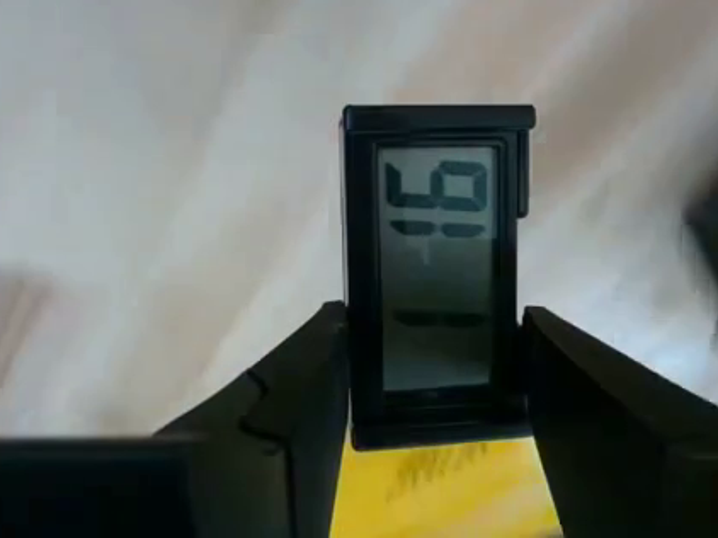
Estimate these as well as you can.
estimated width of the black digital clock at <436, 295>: 3.0 centimeters
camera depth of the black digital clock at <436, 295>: 9.9 centimeters
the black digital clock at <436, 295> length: 5.9 centimeters
